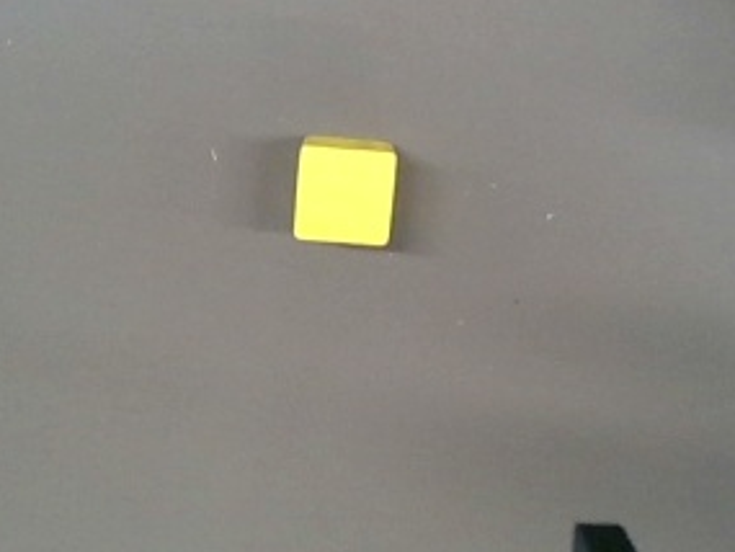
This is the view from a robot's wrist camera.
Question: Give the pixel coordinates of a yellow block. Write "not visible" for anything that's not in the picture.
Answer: (349, 192)

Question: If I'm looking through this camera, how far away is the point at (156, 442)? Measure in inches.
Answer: Roughly 23.9 inches

